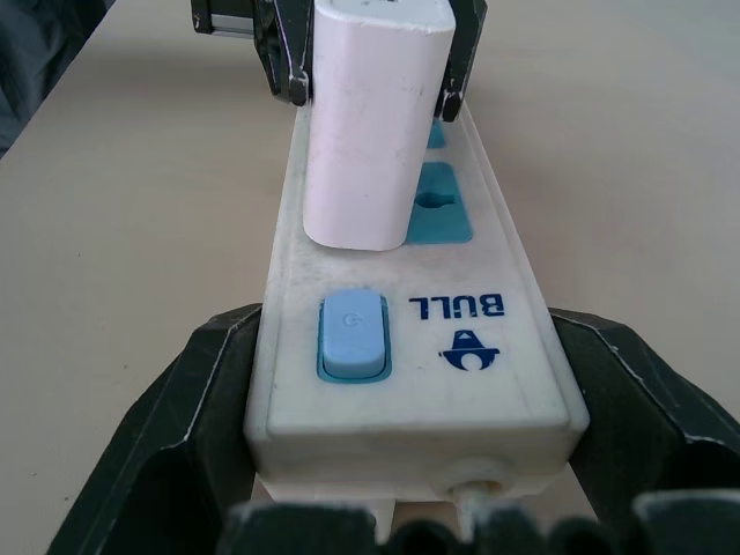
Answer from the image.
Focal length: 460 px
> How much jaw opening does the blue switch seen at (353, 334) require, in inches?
0.5 in
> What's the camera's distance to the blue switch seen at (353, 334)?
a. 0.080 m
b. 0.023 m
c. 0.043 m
a
